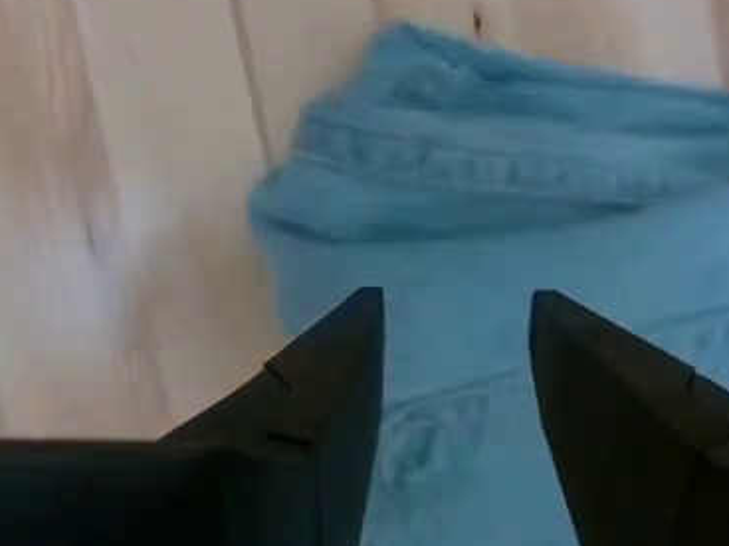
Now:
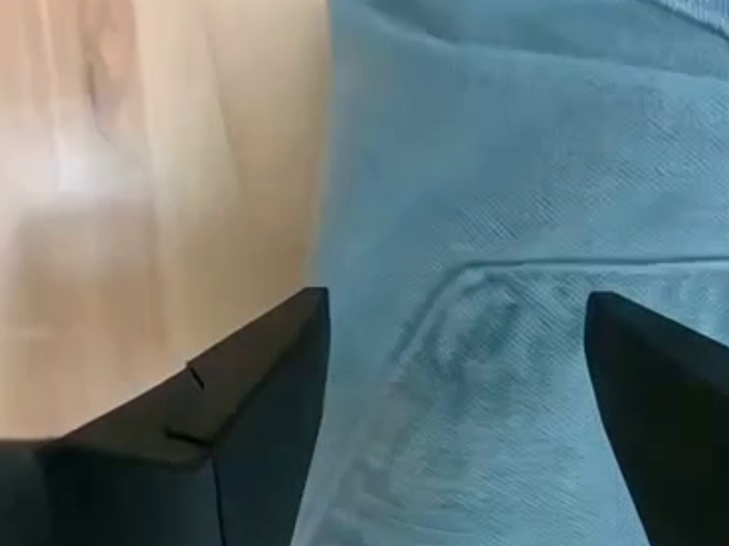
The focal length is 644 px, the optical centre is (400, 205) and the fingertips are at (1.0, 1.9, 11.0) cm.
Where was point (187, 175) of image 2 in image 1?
[173, 327]
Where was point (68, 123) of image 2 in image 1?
[80, 275]
